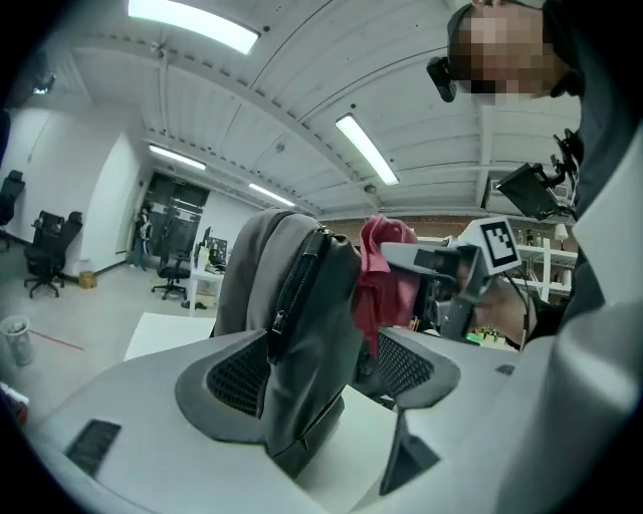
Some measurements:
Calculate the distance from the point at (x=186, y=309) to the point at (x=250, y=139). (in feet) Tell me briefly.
Straight line: 9.9 feet.
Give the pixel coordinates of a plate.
I don't see any plate in this image.
